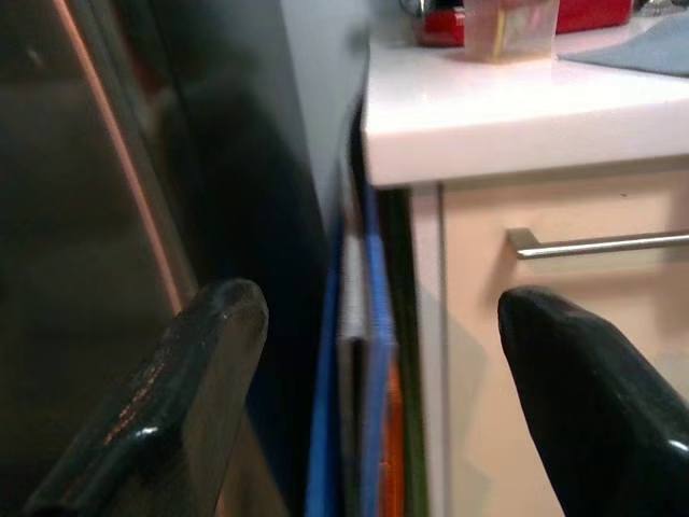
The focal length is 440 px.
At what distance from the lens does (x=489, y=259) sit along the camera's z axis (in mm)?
318

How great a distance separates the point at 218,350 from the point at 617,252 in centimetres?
30.4

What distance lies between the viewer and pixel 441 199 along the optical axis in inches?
11.46

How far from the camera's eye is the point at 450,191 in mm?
286

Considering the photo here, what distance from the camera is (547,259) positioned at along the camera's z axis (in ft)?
0.990

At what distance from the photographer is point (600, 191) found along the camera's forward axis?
0.281m

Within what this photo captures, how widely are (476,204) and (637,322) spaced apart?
178 millimetres

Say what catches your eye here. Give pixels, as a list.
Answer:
- dark fridge (98, 215)

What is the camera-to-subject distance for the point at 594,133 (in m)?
0.257

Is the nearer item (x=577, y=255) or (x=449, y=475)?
(x=577, y=255)

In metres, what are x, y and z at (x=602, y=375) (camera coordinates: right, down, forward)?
(0.038, 0.017, 0.065)

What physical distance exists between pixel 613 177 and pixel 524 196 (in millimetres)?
54

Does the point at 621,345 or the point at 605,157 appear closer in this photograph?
the point at 621,345

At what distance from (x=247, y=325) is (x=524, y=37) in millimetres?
418

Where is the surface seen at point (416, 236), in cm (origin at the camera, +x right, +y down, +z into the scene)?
(4.8, -1.7, 31.3)

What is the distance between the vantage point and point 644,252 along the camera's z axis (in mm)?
295

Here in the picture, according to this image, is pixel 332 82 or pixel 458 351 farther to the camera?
pixel 332 82

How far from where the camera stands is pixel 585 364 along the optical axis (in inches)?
2.71
